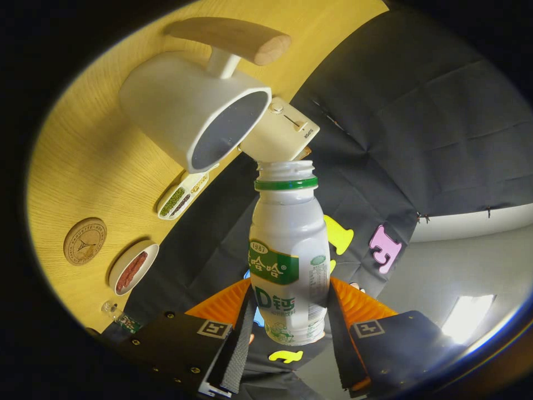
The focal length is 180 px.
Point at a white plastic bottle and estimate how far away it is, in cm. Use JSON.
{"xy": [288, 246], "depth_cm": 9.9}
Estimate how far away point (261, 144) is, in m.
0.604
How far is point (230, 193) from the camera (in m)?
0.807
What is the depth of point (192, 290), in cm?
65.6
